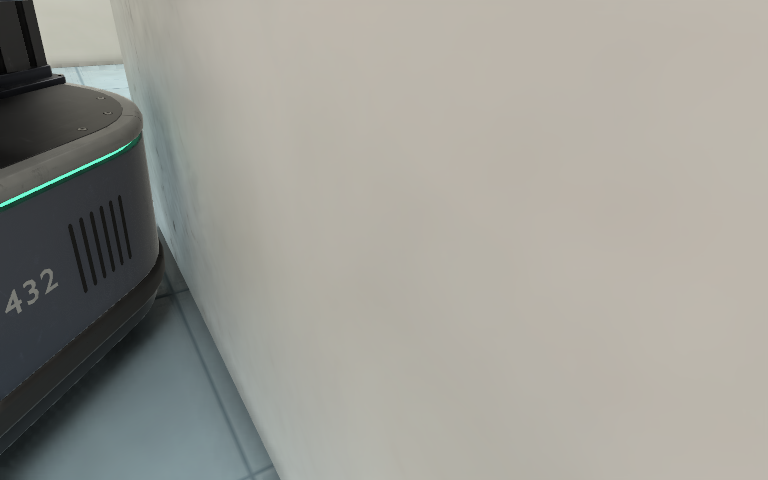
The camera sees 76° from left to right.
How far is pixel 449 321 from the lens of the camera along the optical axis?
0.138 metres

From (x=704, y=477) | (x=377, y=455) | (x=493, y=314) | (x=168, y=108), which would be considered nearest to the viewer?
(x=704, y=477)

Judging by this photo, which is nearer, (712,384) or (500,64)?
(712,384)

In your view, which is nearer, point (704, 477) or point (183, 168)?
point (704, 477)

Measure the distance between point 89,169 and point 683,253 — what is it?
1.487ft

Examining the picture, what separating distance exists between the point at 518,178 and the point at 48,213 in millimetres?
400

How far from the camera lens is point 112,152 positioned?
17.39 inches

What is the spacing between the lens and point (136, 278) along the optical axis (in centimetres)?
50.4

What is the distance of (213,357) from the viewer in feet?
1.762

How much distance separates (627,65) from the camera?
0.077m

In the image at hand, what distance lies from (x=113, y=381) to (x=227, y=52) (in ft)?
1.309

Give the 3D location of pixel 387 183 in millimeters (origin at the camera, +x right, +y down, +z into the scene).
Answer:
(1, -17, 148)

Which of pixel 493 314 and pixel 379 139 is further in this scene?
pixel 379 139

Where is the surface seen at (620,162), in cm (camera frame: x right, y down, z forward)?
(4.0, -1.3, 8.2)

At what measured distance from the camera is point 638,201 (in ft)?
0.266

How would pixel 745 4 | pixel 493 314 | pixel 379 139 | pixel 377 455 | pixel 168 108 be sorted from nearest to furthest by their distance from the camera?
1. pixel 745 4
2. pixel 493 314
3. pixel 379 139
4. pixel 377 455
5. pixel 168 108

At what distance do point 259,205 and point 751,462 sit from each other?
0.238 metres

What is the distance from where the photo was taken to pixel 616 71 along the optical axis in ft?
0.259

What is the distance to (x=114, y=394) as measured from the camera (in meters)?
0.487

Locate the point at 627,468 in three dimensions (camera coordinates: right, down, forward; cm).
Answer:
(4.8, 4.5, 9.7)

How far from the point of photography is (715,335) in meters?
0.076

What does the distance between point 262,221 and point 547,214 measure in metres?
0.202

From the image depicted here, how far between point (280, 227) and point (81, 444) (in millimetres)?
345
